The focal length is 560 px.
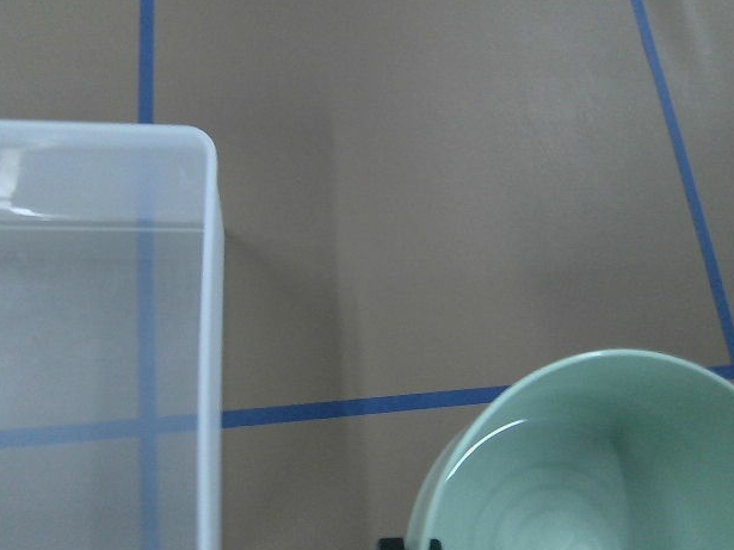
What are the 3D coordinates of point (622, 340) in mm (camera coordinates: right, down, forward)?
(179, 46, 388)

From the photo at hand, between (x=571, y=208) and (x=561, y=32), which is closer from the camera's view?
(x=571, y=208)

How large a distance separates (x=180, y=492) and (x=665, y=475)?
0.255 metres

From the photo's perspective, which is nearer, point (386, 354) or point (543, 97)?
point (386, 354)

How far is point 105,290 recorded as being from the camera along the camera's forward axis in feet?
1.146

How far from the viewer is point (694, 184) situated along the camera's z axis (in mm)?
431

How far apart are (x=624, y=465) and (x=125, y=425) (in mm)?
270

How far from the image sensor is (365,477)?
1.119 feet

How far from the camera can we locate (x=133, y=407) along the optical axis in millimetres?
333

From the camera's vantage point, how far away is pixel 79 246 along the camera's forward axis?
35.5cm

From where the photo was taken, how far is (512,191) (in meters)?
0.408

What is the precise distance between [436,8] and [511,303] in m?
0.244

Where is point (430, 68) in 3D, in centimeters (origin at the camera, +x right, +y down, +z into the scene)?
(4.9, -15.9, 42.7)

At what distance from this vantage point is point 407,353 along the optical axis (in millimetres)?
365

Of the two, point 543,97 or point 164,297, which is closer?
point 164,297

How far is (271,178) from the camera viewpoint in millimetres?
385

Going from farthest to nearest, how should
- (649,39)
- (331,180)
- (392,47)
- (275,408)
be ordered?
(649,39) → (392,47) → (331,180) → (275,408)

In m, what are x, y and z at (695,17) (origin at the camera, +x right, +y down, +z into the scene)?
(0.285, -0.224, 0.478)

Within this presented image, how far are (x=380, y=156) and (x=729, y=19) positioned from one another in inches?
13.72

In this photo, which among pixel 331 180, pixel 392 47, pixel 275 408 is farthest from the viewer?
pixel 392 47

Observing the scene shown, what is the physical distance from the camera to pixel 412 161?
404 mm

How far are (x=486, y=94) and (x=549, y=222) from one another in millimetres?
111

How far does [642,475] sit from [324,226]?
24.2 cm
